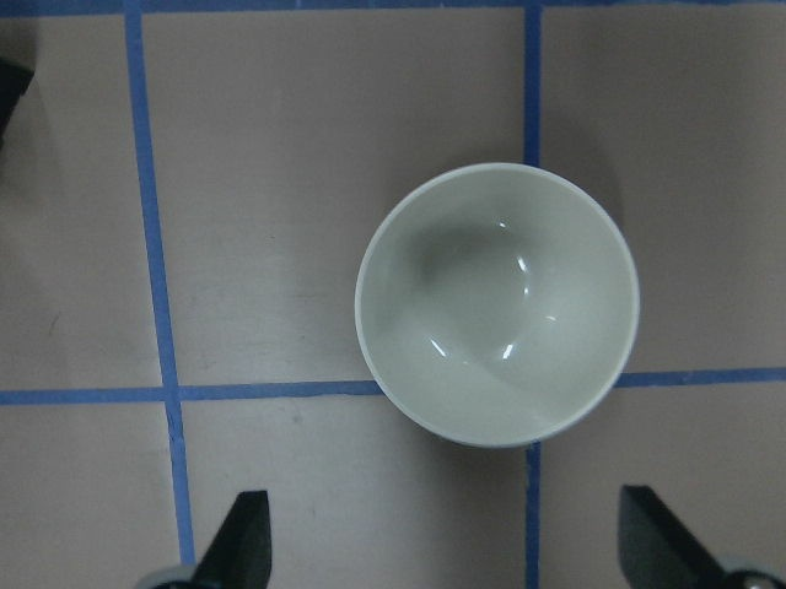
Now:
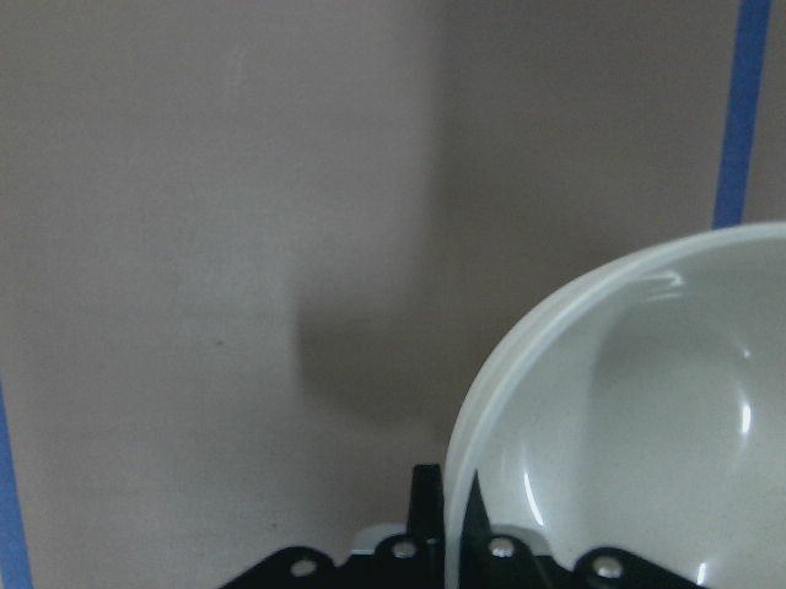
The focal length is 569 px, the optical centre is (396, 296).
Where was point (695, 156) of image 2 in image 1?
[513, 132]
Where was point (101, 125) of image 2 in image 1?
[215, 128]
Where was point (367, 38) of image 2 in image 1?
[342, 81]
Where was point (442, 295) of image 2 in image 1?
[385, 209]
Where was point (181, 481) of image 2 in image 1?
[253, 312]
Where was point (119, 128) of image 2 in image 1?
[223, 129]
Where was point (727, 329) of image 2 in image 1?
[531, 220]
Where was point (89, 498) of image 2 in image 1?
[206, 322]
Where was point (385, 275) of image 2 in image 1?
[355, 199]
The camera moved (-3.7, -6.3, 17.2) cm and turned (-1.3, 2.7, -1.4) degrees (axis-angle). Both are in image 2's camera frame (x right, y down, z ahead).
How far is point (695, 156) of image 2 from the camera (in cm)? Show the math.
Match in image 1: (513, 132)
Lens distortion: small
With the camera's turn undone = (513, 132) rotated by (1.3, -2.7, 1.4) degrees = (490, 122)
Shift in x = 490 - 695 = -205 px
Pixels from centre = 490 - 396 = 94 px
Depth = (focal length · move right - pixels from centre · move ahead) / shift = (569 · (-3.7) - 94 · 17.2) / (-205) = (-2105.3 - 1616.8) / (-205) = -3722.1 / (-205) = 18.2 cm
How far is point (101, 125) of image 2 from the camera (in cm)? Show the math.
Match in image 1: (215, 128)
Lens distortion: small
With the camera's turn undone = (215, 128) rotated by (1.3, -2.7, 1.4) degrees = (188, 106)
Shift in x = 188 - 101 = 87 px
Pixels from centre = 188 - 396 = -208 px
Depth = (focal length · move right - pixels from centre · move ahead) / shift = (569 · (-3.7) - (-208) · 17.2) / 87 = (-2105.3 - (-3577.6)) / 87 = 1472.3 / 87 = 16.9 cm
